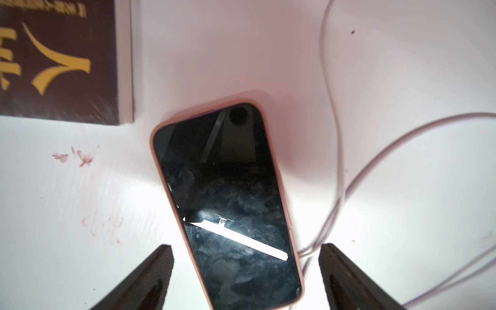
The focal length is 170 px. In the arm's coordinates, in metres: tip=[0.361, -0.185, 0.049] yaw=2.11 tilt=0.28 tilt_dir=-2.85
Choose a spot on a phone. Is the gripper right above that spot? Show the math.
Phone: at (212, 151)
Going straight down, the gripper lands at: (243, 222)
Offset right in the picture: about -0.021 m
Offset up in the picture: about 0.047 m
Picture right, in the arm's axes = (cos(yaw), sin(yaw)) = (cos(2.11), sin(2.11)) = (-0.513, 0.858)
Picture up, in the arm's axes = (-sin(yaw), cos(yaw)) = (-0.858, -0.513)
Move = offset right * picture right + offset up * picture up = -0.021 * (-0.513, 0.858) + 0.047 * (-0.858, -0.513) = (-0.030, -0.042) m
Goal = tip + move = (0.361, -0.185) + (-0.030, -0.042) = (0.331, -0.227) m
Distance to move = sqrt((-0.030)^2 + (-0.042)^2) = 0.052 m
Lined up (within 0.02 m)? 0.052 >= 0.02, so no
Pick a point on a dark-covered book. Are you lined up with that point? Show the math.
Dark-covered book: at (66, 79)
Going straight down, the gripper lands at: (243, 222)
Offset right in the picture: about -0.098 m
Offset up in the picture: about 0.087 m
Picture right, in the arm's axes = (cos(yaw), sin(yaw)) = (cos(2.11), sin(2.11)) = (-0.513, 0.858)
Picture up, in the arm's axes = (-sin(yaw), cos(yaw)) = (-0.858, -0.513)
Move = offset right * picture right + offset up * picture up = -0.098 * (-0.513, 0.858) + 0.087 * (-0.858, -0.513) = (-0.024, -0.129) m
Goal = tip + move = (0.361, -0.185) + (-0.024, -0.129) = (0.337, -0.314) m
Distance to move = sqrt((-0.024)^2 + (-0.129)^2) = 0.131 m
Lined up (within 0.02 m)? 0.131 >= 0.02, so no
